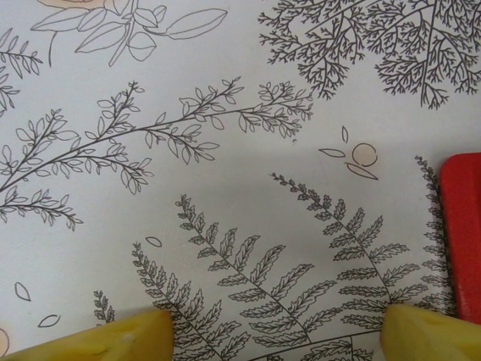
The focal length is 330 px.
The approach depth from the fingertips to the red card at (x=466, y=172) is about 1.9 cm.
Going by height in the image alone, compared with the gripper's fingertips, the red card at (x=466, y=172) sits higher.
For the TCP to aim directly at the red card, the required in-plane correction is 5.3 cm to the right and 3.9 cm up.
